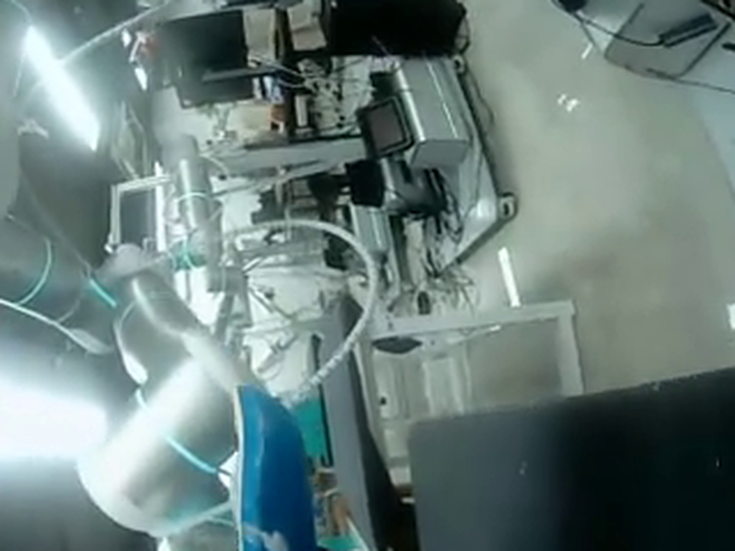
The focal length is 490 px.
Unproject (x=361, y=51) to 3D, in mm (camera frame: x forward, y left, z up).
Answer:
(1709, -9, 851)

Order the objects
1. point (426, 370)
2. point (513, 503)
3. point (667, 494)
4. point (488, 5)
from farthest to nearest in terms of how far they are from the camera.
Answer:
point (426, 370) → point (488, 5) → point (513, 503) → point (667, 494)

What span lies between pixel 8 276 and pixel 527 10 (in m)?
1.550

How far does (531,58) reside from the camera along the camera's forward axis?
4.568 feet

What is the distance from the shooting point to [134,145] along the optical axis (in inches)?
167.81

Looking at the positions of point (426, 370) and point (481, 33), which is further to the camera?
point (426, 370)

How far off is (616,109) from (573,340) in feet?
2.204

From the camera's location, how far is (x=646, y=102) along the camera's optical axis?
0.958 metres

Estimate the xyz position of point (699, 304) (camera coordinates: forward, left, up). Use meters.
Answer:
(0.885, -0.732, -0.021)

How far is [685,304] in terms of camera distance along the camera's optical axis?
929 mm

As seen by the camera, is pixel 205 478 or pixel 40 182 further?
pixel 40 182

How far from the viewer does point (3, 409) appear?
5.943 ft

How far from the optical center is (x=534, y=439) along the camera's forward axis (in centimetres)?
30.9

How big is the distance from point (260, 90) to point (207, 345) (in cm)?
179.8

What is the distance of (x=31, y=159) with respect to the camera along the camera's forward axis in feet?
9.555

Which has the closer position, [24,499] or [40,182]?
[24,499]

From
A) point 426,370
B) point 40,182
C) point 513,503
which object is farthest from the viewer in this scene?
point 40,182

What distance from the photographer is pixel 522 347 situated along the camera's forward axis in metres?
1.645

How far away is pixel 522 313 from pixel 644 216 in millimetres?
466

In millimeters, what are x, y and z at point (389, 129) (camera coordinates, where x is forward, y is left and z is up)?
(1753, -93, 542)

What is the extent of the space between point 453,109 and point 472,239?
525mm

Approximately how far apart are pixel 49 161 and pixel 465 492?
3.867m

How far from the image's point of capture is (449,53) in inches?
70.53
